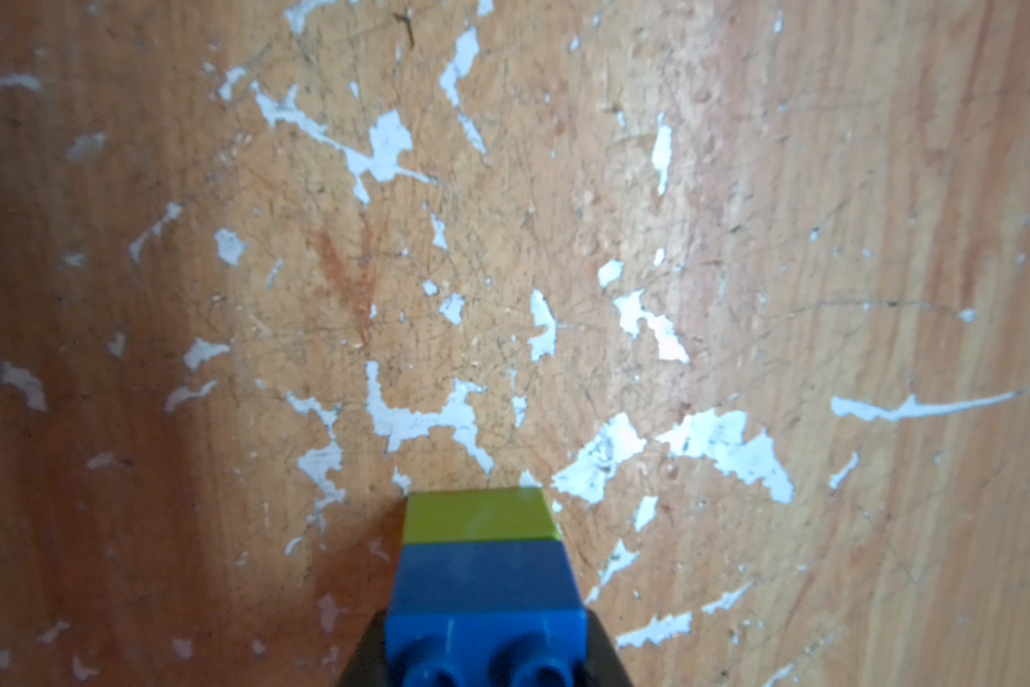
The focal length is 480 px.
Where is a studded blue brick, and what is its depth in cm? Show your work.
Location: (488, 617)
Endpoints: (390, 673), (578, 668)
Apparent size = √((578 − 390)² + (673 − 668)²) = 188 px
Actual size ≈ 2.8 cm
Depth = focal length × actual size / apparent size = 480 × 2.8 / 188 = 7.1 cm
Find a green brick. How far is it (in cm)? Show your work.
Location: (450, 515)
Endpoints: (406, 517), (550, 513)
Apparent size = √((550 − 406)² + (517 − 513)²) = 144 px
Actual size ≈ 2.9 cm
Depth = focal length × actual size / apparent size = 480 × 2.9 / 144 = 9.7 cm
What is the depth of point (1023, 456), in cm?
12.2
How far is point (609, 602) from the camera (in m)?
0.118
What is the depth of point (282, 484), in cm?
10.2
